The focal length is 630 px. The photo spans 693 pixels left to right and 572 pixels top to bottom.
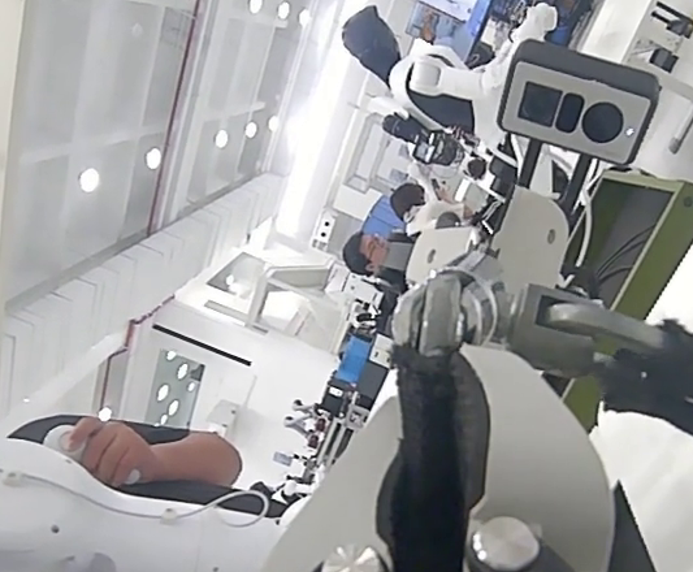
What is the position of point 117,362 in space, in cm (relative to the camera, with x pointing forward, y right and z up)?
(599.8, -209.8, -70.7)

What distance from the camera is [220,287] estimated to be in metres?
6.253

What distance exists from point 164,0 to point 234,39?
74.1 cm

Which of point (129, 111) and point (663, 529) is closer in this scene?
point (663, 529)

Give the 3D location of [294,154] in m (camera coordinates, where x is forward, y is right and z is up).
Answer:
(6.552, -0.484, 1.266)

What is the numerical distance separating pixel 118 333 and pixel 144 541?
227.11 inches

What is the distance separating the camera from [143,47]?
5848 millimetres

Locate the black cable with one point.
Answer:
(432, 502)

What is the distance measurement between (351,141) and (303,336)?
1.855m

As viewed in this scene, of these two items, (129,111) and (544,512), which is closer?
(544,512)

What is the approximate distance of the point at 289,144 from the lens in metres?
6.598

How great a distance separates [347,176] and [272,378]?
6.643 feet

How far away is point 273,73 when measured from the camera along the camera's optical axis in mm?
6610

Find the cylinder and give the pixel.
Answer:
(444, 312)

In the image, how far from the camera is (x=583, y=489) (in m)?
0.097

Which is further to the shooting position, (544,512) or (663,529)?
(663,529)

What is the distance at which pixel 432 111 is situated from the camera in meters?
2.354

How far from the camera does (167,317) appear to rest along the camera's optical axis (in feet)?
19.916

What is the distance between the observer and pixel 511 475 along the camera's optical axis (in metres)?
0.099
